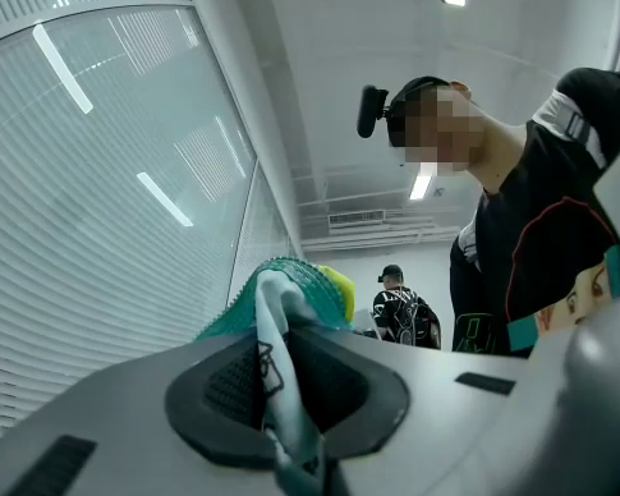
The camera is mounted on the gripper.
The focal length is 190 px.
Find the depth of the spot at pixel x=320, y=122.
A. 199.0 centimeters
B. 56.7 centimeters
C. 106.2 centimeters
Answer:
A.
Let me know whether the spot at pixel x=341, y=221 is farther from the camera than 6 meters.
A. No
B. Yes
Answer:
A.
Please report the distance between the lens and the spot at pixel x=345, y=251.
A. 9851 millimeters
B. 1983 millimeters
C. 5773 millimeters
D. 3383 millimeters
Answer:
D.
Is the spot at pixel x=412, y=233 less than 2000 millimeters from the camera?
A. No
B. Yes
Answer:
A.
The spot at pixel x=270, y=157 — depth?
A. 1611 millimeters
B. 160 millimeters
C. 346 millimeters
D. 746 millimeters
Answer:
A.
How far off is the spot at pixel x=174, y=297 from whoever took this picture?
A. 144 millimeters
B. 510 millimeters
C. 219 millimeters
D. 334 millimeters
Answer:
B.
